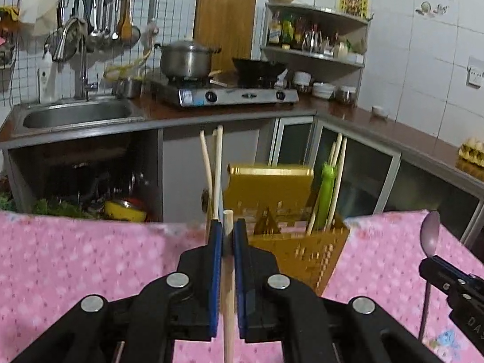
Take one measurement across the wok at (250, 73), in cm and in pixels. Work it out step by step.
Actual span ≈ 23.7 cm
Opposite edges: (235, 72), (279, 75)
Span in pixels = sqrt((279 - 235)^2 + (75 - 72)^2) = 44 px
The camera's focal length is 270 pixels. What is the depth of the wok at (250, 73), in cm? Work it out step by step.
Distance = focal length * actual span / span in pixels = 270 * 23.7 / 44 = 145.4 cm
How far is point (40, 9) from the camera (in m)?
0.84
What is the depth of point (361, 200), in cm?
133.7
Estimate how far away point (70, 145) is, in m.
0.87
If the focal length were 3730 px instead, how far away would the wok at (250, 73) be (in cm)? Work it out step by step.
Distance = focal length * actual span / span in pixels = 3730 * 23.7 / 44 = 2009.1 cm
